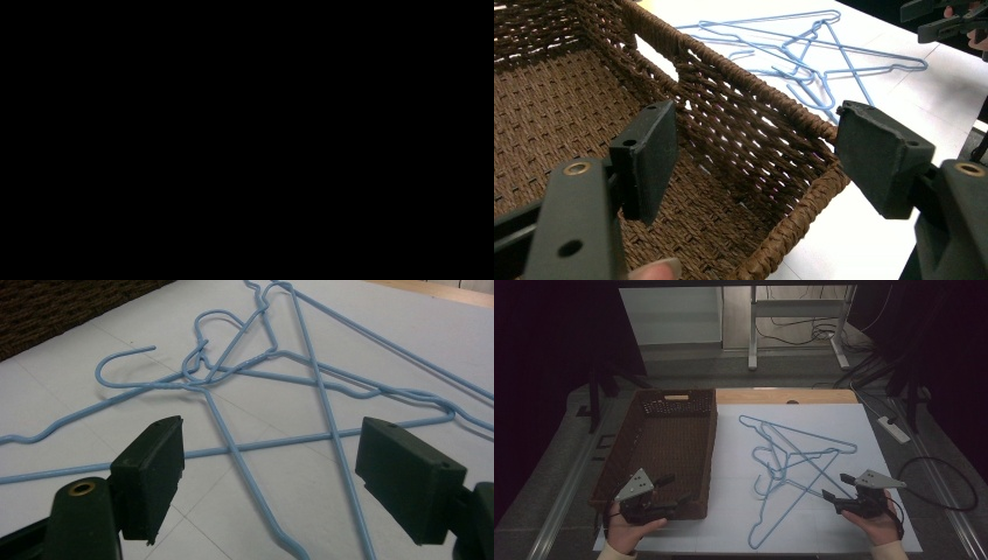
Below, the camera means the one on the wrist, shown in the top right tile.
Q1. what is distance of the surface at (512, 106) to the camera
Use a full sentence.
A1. Along the camera's viewing axis, the surface at (512, 106) is 26.3 centimeters out.

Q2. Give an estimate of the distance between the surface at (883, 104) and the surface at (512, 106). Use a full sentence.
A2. The distance from the surface at (883, 104) to the surface at (512, 106) is 44.6 centimeters.

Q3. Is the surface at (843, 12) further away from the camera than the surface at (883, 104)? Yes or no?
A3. yes

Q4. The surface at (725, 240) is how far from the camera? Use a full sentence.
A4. The z-distance from the camera to the surface at (725, 240) is 20.0 centimeters.

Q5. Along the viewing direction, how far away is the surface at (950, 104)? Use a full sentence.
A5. In this image, the depth of the surface at (950, 104) is roughly 36.5 centimeters.

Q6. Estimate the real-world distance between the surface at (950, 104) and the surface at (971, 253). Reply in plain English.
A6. Straight-line distance, the surface at (950, 104) to the surface at (971, 253): 41.3 centimeters.

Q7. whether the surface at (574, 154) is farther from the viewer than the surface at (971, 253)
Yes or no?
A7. yes

